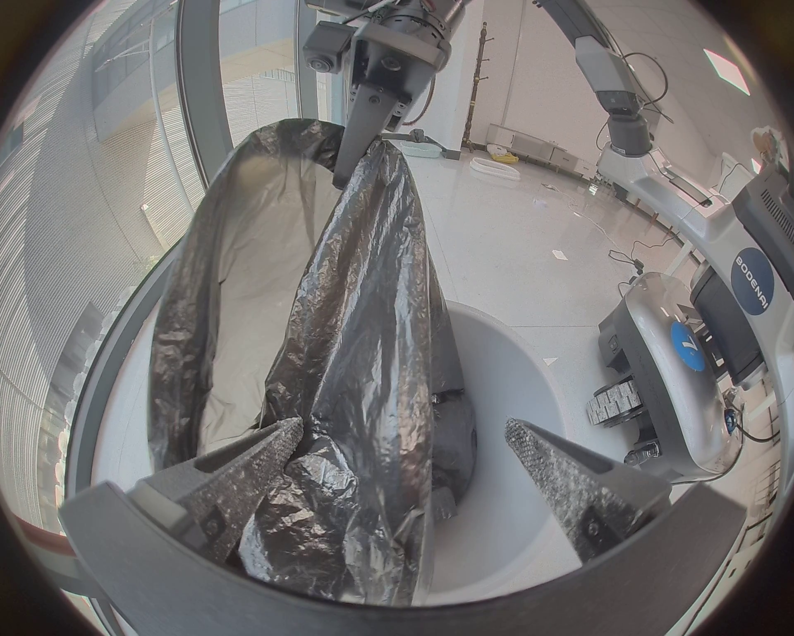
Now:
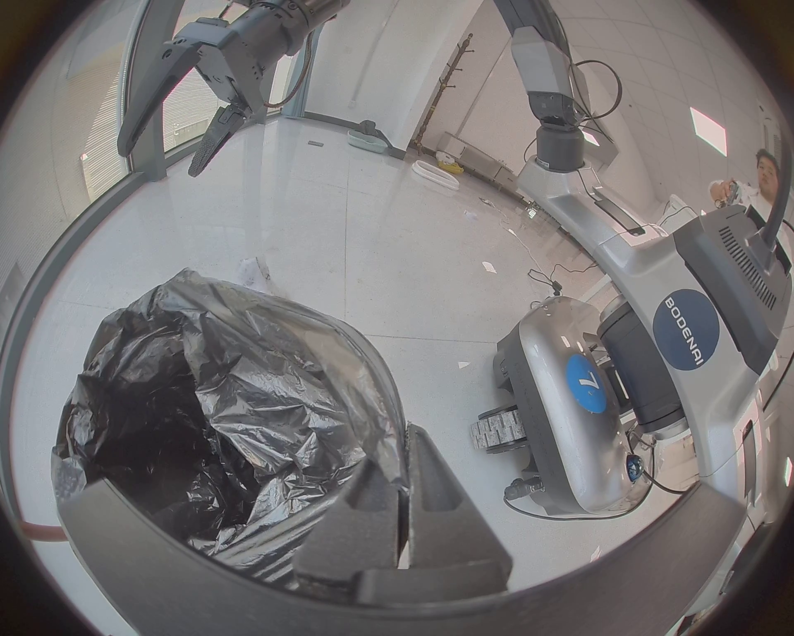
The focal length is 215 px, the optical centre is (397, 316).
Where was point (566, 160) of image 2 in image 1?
[638, 146]
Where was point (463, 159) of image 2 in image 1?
[515, 147]
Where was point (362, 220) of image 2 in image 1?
[446, 223]
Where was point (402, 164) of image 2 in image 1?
[459, 164]
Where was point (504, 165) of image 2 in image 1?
[556, 145]
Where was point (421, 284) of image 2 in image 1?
[517, 277]
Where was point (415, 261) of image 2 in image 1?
[506, 256]
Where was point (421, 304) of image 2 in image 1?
[522, 295]
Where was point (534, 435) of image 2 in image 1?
[651, 399]
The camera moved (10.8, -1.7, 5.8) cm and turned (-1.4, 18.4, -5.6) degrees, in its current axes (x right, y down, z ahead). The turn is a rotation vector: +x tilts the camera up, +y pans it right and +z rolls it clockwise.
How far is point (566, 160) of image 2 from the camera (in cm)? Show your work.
In image 1: (638, 146)
Lens distortion: too large to triangulate
Depth by eye: about 24.3 cm
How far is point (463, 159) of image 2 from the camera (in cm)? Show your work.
In image 1: (515, 147)
Lens distortion: too large to triangulate
Depth by eye: about 263.8 cm
